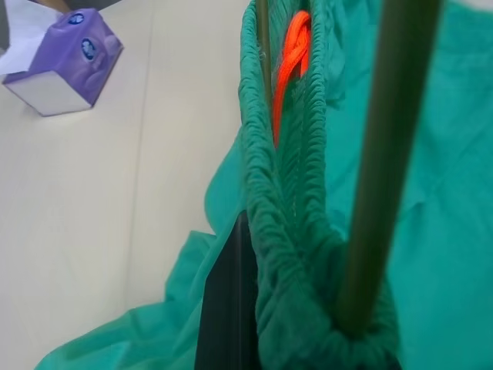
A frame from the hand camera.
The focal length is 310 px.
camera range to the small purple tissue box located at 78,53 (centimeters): 36.6
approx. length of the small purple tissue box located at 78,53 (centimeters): 14.5
